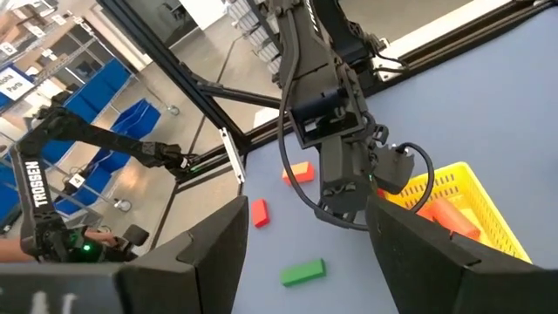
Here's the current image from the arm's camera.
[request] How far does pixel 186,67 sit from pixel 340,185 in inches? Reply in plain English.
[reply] It comes to 19.9 inches.
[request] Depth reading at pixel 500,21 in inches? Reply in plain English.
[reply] About 22.2 inches from the camera.
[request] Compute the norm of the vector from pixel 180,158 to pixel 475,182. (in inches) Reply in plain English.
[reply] 29.2 inches
